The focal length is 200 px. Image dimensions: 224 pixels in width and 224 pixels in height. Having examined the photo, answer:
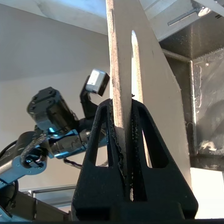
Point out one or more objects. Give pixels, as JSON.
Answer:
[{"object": "board", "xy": [120, 62]}]

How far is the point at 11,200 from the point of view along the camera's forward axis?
15.67 inches

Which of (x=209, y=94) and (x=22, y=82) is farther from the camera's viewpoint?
(x=209, y=94)

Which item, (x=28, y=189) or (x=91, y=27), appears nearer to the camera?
(x=28, y=189)

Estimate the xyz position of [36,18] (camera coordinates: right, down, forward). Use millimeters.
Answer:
(-258, -316, 669)

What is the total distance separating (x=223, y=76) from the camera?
696 mm

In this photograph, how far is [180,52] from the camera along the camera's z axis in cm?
74.4

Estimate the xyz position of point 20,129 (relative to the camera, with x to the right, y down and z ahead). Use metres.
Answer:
(-0.288, 0.055, 0.616)

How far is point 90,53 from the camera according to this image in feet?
2.56

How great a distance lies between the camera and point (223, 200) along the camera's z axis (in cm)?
44.0

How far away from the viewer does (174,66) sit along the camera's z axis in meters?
0.76

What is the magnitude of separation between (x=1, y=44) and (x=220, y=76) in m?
0.72

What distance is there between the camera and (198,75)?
774 mm

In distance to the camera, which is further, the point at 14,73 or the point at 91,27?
the point at 91,27

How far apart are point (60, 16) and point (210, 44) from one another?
1.686ft

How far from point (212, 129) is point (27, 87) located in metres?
0.64

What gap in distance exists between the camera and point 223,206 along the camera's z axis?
44.0cm

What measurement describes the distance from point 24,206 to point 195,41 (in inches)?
26.49
